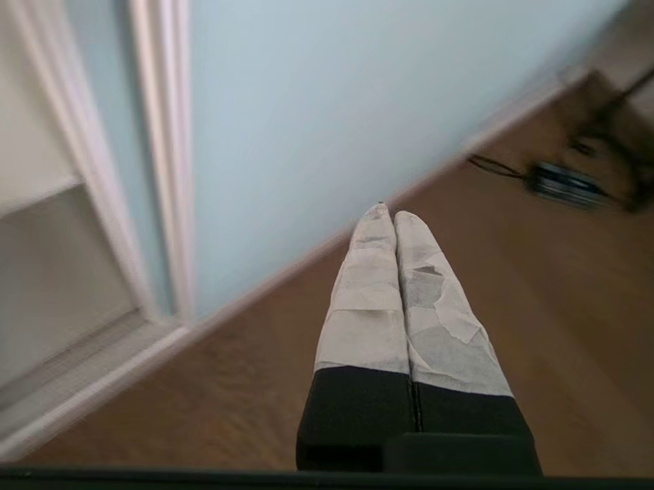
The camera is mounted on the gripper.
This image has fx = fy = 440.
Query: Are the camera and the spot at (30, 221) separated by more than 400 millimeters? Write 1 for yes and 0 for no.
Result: 1
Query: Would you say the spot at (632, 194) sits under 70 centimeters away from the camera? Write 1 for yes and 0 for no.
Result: 0
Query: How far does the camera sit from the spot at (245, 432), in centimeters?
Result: 86.6 centimeters
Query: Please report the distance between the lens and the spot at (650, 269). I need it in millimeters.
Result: 1361 millimeters
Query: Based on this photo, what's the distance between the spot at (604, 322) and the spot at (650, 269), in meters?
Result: 0.320 meters
